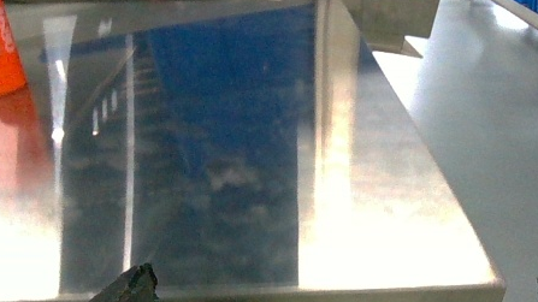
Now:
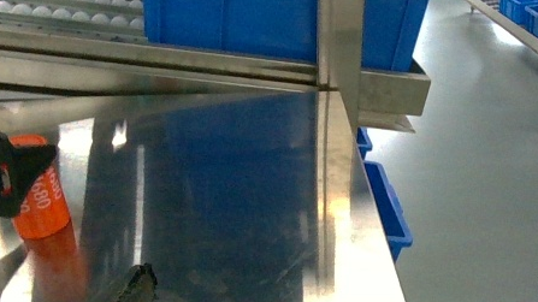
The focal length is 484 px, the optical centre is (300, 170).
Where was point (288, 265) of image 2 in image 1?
[282, 117]
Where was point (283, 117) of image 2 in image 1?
[278, 16]
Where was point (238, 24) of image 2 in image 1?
out of view
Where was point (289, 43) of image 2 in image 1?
out of view
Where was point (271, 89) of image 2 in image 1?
out of view
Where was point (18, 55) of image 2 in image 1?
out of view
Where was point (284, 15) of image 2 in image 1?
out of view
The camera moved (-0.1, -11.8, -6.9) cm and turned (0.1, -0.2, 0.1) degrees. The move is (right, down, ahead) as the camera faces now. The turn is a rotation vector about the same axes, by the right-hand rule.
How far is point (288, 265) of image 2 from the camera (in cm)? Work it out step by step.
In image 1: (282, 117)
Lens distortion: small
With the camera's turn undone = (282, 117) rotated by (-0.1, 0.2, -0.1) degrees = (284, 118)
Parallax in y = 118 - 265 = -147 px
Pixels from centre = 118 - 170 = -52 px
Depth = (focal length * move down - pixels from centre * move ahead) / parallax = (484 * (-11.8) - (-52) * (-6.9)) / (-147) = (-5711.2 - 358.8) / (-147) = -6070 / (-147) = 41.3 cm
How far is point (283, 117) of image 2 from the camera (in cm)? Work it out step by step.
In image 1: (278, 16)
Lens distortion: small
With the camera's turn undone = (278, 16) rotated by (-0.1, 0.2, -0.1) degrees = (279, 17)
Parallax in y = 17 - 117 = -100 px
Pixels from centre = 17 - 170 = -153 px
Depth = (focal length * move down - pixels from centre * move ahead) / parallax = (484 * (-11.8) - (-153) * (-6.9)) / (-100) = (-5711.2 - 1055.7) / (-100) = -6766.9 / (-100) = 67.7 cm
